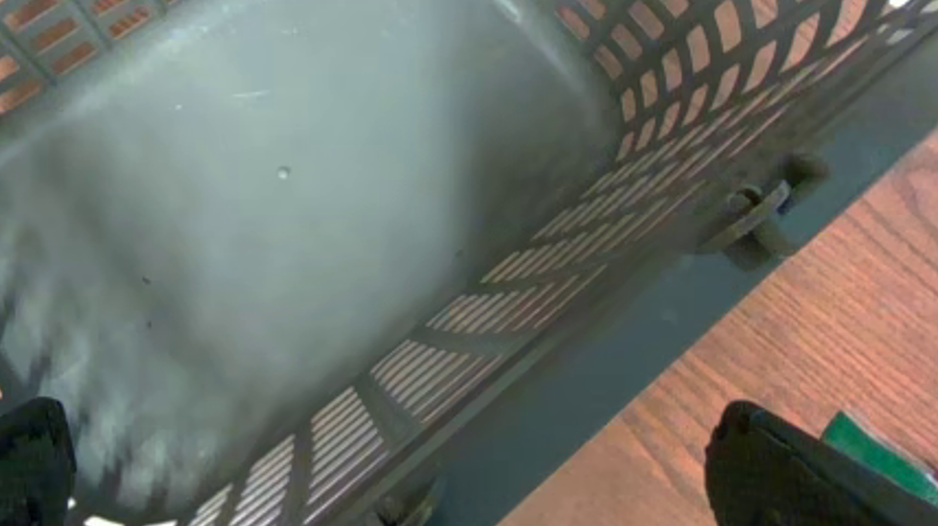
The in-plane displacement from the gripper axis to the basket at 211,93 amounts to 9.7 centimeters to the left and 5.5 centimeters down.
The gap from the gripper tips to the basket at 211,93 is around 33.4 centimeters.
